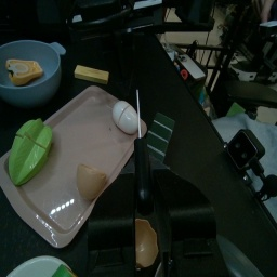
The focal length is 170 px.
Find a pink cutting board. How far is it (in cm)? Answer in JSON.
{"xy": [65, 212], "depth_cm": 26.4}
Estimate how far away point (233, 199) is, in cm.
33.3
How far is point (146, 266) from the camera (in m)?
0.237
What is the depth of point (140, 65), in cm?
52.7
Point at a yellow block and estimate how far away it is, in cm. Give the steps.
Position in the image: (93, 74)
Opposite edges: (75, 70), (107, 78)
Size in the image = √((107 − 75)² + (78 − 70)²) = 33 px
Actual size ≈ 8.5 cm
Depth = focal length × actual size / size in the image = 170 × 8.5 / 33 = 43.8 cm
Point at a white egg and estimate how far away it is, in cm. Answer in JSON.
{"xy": [128, 115], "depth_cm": 34.6}
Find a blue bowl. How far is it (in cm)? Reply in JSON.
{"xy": [33, 94], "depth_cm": 32.8}
